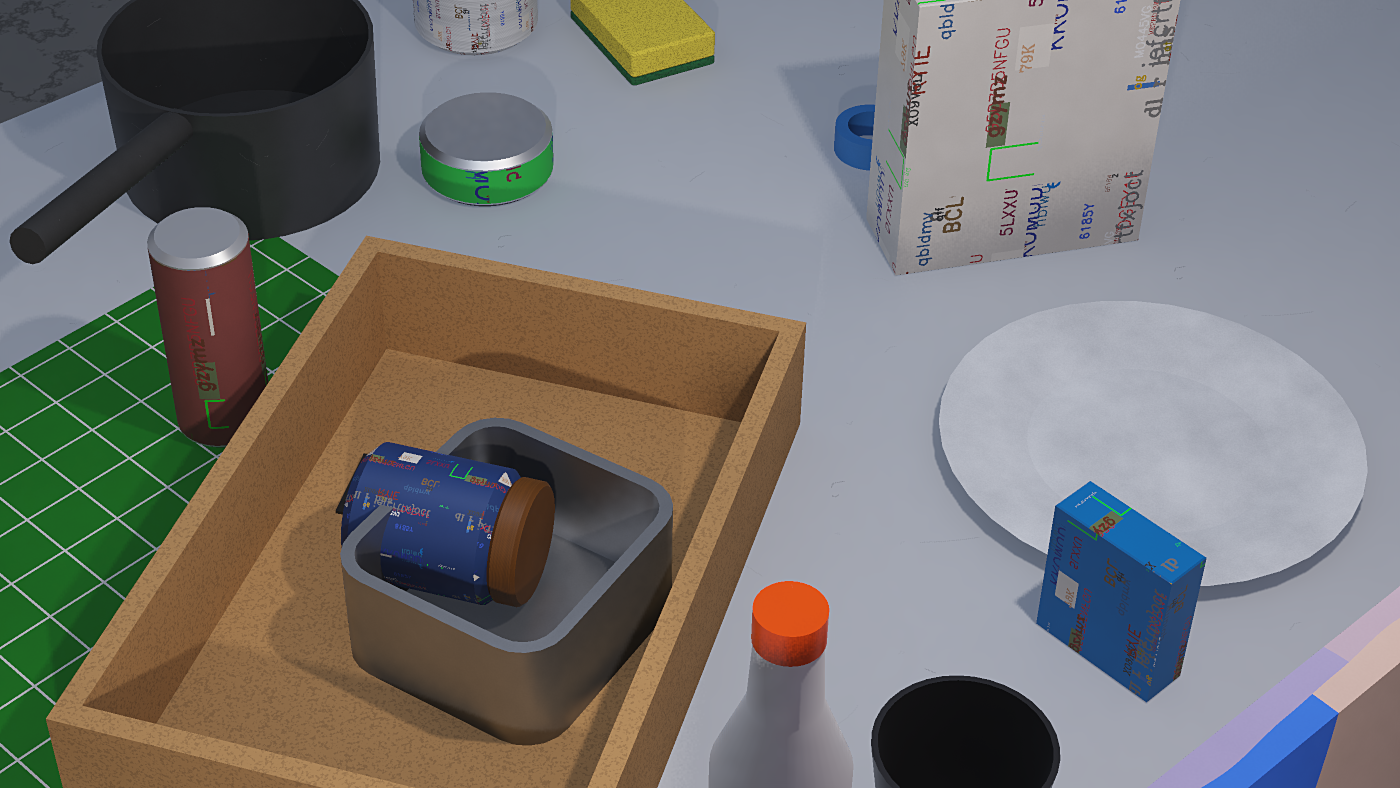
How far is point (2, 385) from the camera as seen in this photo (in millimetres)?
1357

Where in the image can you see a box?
(1119,590)

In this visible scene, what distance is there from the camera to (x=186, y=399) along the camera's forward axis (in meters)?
1.30

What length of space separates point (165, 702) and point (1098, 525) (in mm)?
471

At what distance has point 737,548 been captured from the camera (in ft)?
4.02

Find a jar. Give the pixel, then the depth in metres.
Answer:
[454, 524], 1.180 metres

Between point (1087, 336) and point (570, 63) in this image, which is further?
point (570, 63)

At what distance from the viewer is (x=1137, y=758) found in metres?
1.16

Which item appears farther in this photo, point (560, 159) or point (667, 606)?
point (560, 159)

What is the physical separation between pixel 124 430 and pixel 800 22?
592 millimetres

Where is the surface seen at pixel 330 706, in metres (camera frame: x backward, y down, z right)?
(-1.175, 0.156, -0.184)

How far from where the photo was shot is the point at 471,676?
1141 millimetres

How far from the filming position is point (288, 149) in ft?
4.68

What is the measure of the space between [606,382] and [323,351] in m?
0.17

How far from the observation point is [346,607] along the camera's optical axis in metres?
1.19

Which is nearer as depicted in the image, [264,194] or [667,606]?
[667,606]

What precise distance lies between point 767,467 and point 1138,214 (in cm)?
34.4

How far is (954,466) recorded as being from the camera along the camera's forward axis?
1299 millimetres

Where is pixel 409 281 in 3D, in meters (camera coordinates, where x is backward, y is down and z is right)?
(-1.344, -0.064, -0.166)
